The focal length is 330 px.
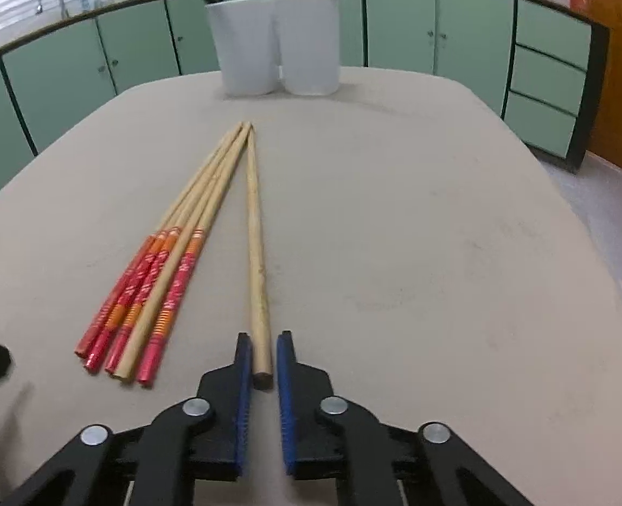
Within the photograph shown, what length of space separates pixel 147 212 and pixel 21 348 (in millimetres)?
119

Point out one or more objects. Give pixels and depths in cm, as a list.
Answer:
- white holder (278,45): 32.4 cm

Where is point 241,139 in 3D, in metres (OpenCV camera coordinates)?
(-0.056, -0.094, 0.259)

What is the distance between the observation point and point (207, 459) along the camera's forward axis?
0.060m

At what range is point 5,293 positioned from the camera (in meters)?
0.147

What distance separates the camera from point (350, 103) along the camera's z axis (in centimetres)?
32.7

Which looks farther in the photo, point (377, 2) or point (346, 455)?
point (377, 2)

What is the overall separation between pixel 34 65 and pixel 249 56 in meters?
1.317

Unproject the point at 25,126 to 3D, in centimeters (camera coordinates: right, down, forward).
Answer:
(-118.4, -55.7, 94.6)

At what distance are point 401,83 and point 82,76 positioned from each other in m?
1.443

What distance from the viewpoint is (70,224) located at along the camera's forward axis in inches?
7.67

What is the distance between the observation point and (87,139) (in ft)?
1.051

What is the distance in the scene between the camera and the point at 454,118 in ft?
1.006

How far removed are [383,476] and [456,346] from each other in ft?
0.281

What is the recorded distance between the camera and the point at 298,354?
0.127 meters

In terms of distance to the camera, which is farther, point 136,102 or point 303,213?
point 136,102

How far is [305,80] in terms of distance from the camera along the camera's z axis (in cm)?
34.4

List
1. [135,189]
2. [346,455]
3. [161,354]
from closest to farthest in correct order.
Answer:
[346,455] → [161,354] → [135,189]
